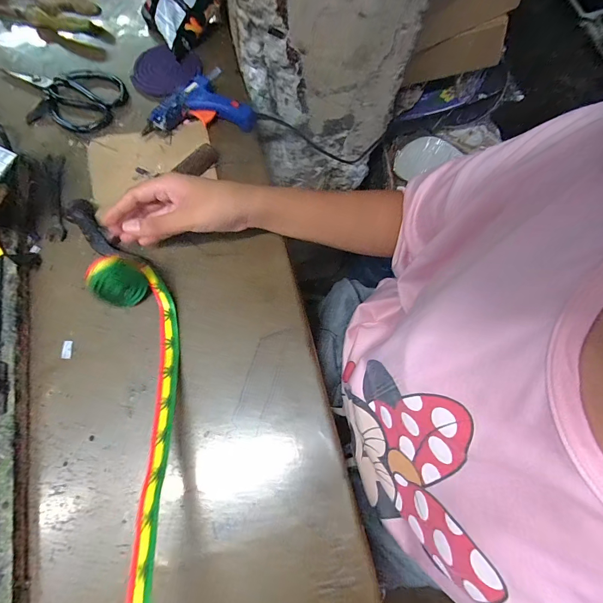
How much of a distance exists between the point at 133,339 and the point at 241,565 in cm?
24.9

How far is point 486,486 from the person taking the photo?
0.761ft

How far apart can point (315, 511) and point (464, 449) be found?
0.165 metres

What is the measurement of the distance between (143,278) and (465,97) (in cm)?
68.8

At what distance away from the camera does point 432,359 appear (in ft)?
0.857

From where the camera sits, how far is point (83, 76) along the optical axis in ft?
1.576

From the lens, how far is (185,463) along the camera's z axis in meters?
0.336

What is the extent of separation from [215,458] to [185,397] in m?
0.069

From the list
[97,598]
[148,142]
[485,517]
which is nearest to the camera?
[485,517]

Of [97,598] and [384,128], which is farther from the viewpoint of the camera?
[384,128]

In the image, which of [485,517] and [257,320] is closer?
[485,517]

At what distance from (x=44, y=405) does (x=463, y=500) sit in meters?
0.398

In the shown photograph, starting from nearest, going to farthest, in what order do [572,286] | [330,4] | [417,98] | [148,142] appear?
[572,286] → [330,4] → [148,142] → [417,98]

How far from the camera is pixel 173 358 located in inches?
14.32

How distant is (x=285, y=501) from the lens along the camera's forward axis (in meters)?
0.332

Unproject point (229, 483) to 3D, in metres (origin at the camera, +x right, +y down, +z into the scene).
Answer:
(-0.071, 0.180, 0.334)

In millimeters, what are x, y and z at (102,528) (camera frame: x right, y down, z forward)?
(-188, 214, 319)

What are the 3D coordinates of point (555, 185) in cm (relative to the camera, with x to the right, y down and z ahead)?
(15.8, -7.2, 21.1)

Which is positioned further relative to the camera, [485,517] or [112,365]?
[112,365]

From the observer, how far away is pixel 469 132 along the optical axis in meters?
0.740

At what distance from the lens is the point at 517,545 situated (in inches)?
8.37

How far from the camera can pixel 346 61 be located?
41.5cm

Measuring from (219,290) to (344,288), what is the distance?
0.686 ft
